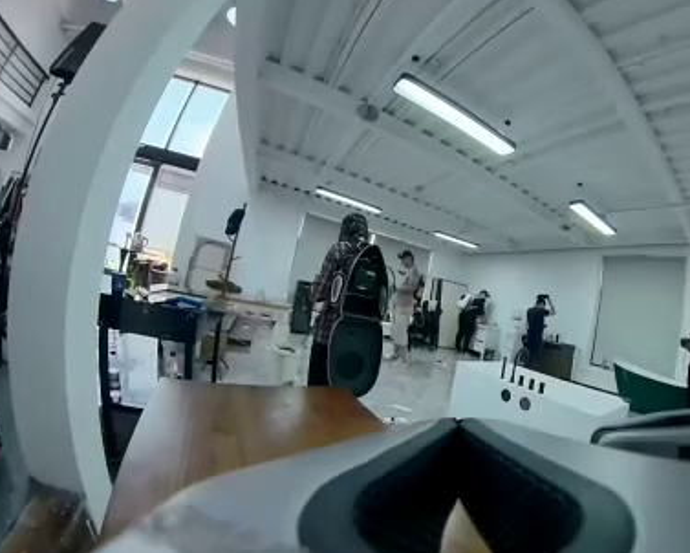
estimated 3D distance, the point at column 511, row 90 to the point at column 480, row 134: 0.5 m
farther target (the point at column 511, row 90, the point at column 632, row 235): the point at column 632, row 235
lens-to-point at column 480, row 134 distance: 1.9 m
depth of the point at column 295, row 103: 2.9 m
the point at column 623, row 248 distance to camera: 2.9 m
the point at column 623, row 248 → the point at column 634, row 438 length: 5.1 m
